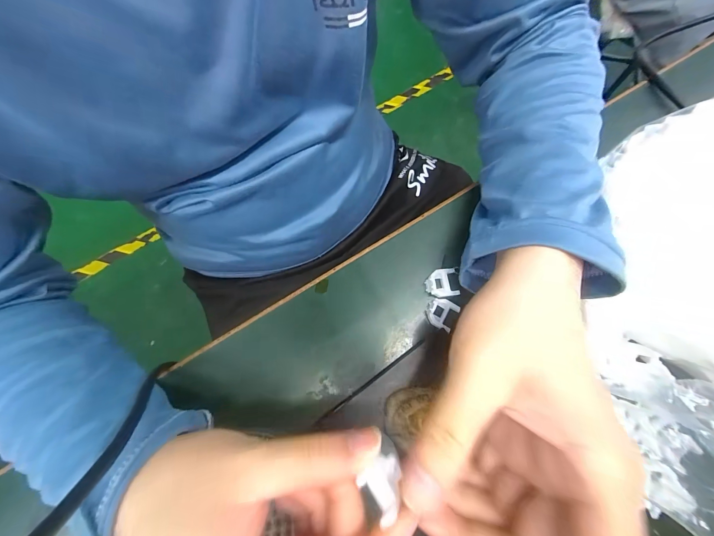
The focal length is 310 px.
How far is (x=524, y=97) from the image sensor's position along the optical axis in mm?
228

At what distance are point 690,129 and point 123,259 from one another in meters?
1.36

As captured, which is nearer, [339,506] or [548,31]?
[339,506]

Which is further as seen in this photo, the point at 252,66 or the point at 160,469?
the point at 252,66

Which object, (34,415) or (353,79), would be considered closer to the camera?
(34,415)

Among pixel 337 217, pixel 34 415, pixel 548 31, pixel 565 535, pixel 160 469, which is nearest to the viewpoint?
pixel 565 535

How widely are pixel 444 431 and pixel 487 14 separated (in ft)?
0.93

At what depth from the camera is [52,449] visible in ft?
0.52

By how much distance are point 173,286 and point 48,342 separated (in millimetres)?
914

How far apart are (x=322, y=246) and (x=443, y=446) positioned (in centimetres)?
29.9

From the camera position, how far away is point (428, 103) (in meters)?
1.47

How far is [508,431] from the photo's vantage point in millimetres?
151

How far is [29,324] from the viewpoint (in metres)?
0.22

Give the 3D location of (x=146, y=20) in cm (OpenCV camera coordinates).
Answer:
(-11.0, -12.9, 16.0)

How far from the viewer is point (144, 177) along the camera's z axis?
24.3 cm

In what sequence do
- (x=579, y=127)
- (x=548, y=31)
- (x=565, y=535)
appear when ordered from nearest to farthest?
(x=565, y=535) < (x=579, y=127) < (x=548, y=31)

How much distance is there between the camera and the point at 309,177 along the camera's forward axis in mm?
323

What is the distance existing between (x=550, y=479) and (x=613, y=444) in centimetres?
2.9

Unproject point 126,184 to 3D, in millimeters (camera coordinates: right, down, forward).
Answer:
(-186, -67, 247)

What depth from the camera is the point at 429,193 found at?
46.2 centimetres

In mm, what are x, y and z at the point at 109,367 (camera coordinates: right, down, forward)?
(-169, 68, 210)

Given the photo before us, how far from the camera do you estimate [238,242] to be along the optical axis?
13.93 inches

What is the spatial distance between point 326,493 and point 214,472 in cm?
5.3
